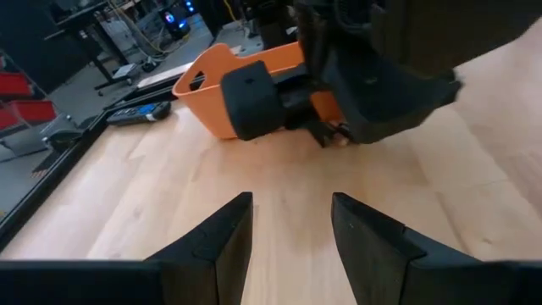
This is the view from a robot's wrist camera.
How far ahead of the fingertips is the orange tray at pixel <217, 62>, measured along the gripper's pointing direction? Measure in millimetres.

312 millimetres

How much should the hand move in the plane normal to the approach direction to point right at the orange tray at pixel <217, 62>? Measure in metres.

0.091 metres to the left / 0.047 metres up

